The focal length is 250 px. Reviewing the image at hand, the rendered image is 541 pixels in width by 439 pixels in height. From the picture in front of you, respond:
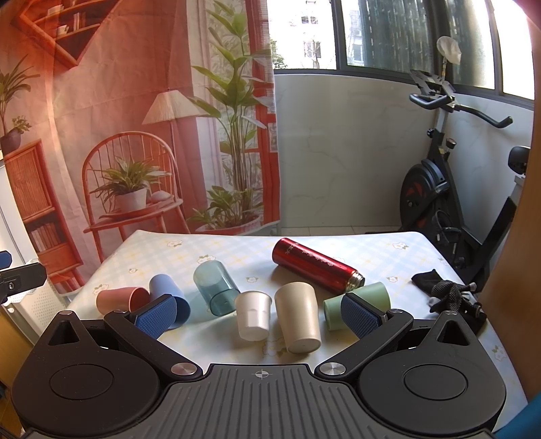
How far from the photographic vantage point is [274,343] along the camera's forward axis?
0.40 meters

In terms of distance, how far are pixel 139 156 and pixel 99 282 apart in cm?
58.9

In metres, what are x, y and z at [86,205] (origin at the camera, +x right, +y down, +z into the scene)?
(-0.739, -0.129, 0.896)

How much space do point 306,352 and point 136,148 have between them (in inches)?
38.00

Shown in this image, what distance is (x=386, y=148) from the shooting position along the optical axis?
1.43 m

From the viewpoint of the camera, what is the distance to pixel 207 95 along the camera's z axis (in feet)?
3.12

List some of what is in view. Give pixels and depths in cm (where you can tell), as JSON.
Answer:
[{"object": "green cup", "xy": [374, 297], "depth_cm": 38.3}, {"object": "table", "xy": [237, 250], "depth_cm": 66.7}, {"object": "beige cup", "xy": [298, 317], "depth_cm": 38.1}, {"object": "exercise bike", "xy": [450, 203], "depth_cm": 93.5}, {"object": "clear teal cup", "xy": [215, 287]}, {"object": "white cup", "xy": [253, 314], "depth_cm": 40.0}]

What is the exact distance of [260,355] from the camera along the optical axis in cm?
38.5

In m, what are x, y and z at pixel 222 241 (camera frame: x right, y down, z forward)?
(-0.103, 0.016, 0.711)

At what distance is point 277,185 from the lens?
4.312 ft

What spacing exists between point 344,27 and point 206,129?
1.24 metres

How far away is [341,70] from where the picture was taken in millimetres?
1303

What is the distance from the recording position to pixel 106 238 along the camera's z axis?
3.287 ft

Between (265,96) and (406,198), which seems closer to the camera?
(265,96)

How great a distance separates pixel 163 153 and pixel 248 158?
0.41m

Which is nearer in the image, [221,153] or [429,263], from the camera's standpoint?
[429,263]

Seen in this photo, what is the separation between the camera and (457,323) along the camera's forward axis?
67mm

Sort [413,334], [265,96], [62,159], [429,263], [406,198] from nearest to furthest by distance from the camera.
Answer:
[413,334] < [429,263] < [62,159] < [265,96] < [406,198]
